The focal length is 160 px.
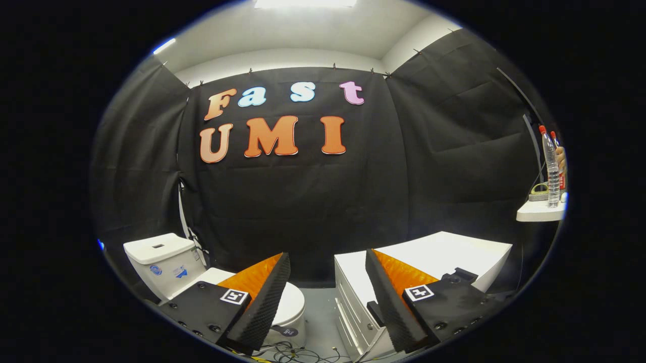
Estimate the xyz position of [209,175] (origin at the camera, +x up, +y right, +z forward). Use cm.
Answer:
(7.4, -92.4, 102.6)

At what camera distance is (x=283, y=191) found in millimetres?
1073

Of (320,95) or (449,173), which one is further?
(320,95)

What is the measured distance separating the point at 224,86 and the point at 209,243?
1.653 m

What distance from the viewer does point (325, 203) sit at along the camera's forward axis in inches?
43.12

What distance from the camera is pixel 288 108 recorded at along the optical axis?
1.070 meters

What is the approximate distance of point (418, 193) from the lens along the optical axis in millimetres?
1045

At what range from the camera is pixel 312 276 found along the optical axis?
1089 mm

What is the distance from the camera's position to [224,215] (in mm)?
1040

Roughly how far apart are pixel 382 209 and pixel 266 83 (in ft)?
4.962

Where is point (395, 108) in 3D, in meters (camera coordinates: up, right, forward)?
(0.725, 0.567, 1.138)

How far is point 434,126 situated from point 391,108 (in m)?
0.443

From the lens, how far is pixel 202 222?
104.3cm

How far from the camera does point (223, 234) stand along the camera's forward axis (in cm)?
104.5

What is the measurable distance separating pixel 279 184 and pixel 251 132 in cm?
50.0

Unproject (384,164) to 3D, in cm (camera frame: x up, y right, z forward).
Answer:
(16.2, 41.6, 113.0)

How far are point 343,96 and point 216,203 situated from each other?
1.394 metres

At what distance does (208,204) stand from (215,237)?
1.039 ft

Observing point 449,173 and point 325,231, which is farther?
point 325,231

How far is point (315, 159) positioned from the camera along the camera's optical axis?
1.090 m

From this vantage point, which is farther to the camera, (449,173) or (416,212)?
(416,212)
